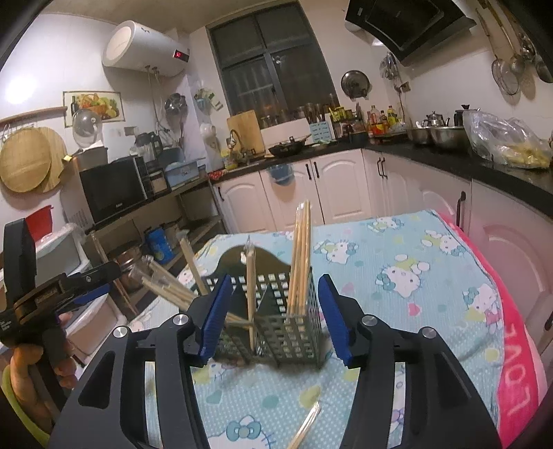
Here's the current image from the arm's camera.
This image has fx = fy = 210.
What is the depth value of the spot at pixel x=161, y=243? 1.076 m.
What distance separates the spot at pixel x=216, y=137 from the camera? 2.092 m.
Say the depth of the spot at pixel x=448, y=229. 0.402 m.
